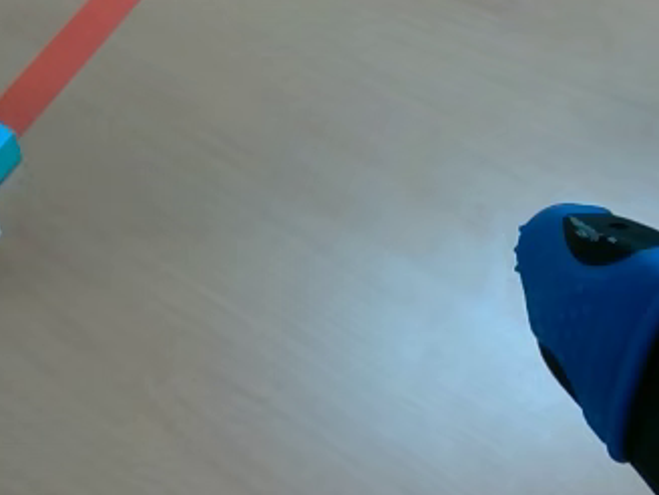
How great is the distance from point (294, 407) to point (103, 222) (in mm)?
109

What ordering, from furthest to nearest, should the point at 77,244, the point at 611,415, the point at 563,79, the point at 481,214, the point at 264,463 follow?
the point at 563,79 > the point at 481,214 > the point at 77,244 > the point at 264,463 > the point at 611,415

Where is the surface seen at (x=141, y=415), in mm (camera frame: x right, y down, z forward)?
(-71, 63, 294)

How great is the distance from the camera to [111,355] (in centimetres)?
30.1

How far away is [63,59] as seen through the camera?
0.35 m

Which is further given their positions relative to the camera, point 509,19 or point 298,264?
point 509,19

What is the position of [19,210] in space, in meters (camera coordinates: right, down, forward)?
(-0.129, -0.015, 0.319)

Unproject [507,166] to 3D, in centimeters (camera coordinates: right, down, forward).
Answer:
(7.8, -3.6, 35.2)

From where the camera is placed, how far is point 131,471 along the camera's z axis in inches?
11.25

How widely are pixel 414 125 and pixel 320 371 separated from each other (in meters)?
0.12

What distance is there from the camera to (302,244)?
0.33 metres

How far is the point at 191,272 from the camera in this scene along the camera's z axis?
318 millimetres

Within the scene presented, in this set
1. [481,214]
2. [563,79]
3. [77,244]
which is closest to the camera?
[77,244]

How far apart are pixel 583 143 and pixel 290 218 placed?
139 mm

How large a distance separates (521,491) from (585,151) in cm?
15.2

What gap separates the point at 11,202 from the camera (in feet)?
1.05

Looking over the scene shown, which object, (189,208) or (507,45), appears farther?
(507,45)

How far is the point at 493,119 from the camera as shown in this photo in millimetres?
361

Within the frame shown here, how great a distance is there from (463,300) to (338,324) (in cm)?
5.2

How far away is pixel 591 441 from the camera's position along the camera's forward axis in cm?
31.0

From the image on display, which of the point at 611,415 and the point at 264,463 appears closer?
the point at 611,415

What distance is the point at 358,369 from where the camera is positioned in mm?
310

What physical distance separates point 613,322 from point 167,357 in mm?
234
